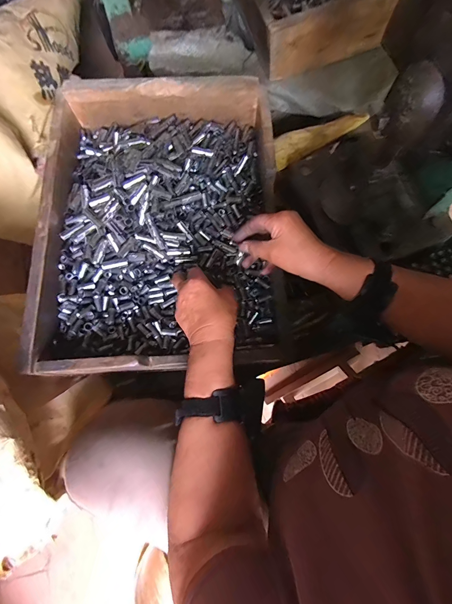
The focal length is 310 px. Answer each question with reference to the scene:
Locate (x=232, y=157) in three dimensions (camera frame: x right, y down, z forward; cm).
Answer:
(1.1, -25.3, 55.0)

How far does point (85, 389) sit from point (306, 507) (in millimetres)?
369

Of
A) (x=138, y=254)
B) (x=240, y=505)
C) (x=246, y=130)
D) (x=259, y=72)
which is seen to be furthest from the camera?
(x=259, y=72)

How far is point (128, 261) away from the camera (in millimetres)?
484

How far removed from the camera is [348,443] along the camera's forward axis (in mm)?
321

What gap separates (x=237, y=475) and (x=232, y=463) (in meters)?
0.013

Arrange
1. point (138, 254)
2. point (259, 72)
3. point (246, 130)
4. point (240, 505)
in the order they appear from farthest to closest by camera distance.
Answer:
point (259, 72)
point (246, 130)
point (138, 254)
point (240, 505)

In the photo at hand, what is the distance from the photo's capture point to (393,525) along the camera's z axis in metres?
0.219

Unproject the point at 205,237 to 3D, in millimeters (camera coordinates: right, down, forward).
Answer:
(-35, -108, 528)

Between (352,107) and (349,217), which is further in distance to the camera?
(352,107)

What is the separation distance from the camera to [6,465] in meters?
0.309

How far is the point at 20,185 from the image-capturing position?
63.9 centimetres

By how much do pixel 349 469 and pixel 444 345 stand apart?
172mm

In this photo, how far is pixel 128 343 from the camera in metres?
0.453

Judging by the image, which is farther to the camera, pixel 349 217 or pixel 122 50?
pixel 122 50

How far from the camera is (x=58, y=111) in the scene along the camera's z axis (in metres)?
0.482

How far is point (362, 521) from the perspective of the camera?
23.4cm

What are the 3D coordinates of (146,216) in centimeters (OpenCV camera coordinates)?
(-12.3, -13.2, 48.3)

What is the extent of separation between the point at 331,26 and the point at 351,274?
0.469m

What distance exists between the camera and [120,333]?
1.496 feet

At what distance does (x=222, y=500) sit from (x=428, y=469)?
197 millimetres

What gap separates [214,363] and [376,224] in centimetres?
35.0

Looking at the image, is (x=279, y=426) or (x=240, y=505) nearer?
(x=240, y=505)
